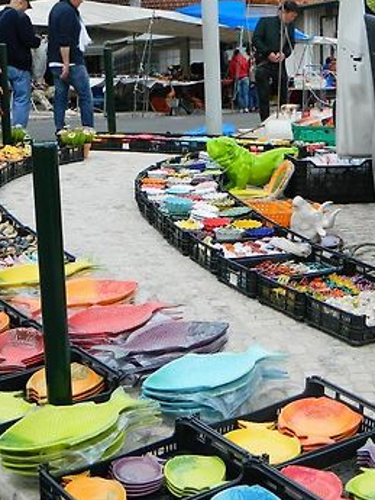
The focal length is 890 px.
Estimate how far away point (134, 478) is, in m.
3.117
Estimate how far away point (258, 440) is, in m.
3.299
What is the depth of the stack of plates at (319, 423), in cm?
339.8
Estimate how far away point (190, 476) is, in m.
3.090
